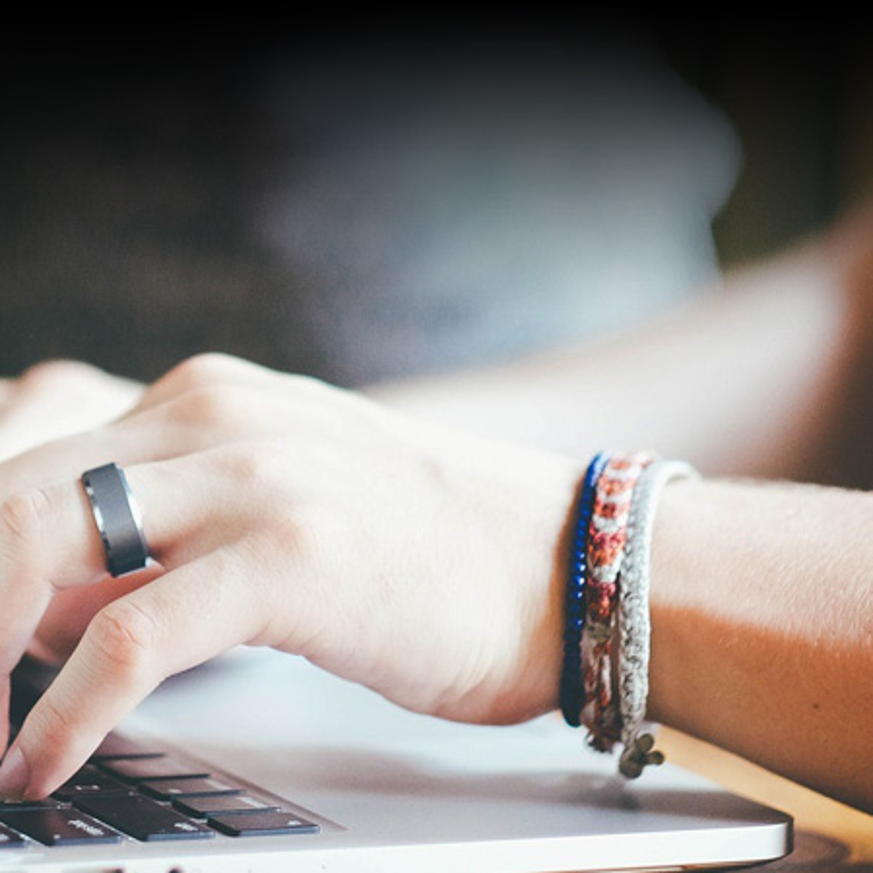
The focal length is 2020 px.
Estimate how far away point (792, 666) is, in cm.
40.6
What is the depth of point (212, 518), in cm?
39.6
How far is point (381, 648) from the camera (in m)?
0.405
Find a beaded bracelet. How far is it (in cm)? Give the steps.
Pixel: (614, 606)
Edges: (623, 454), (623, 773)
Span in pixels = 773 - 454 = 319 px
True span ≈ 6.5 cm
Depth = focal length · true span / span in pixels = 2020 · 6.5 / 319 = 41.2 cm
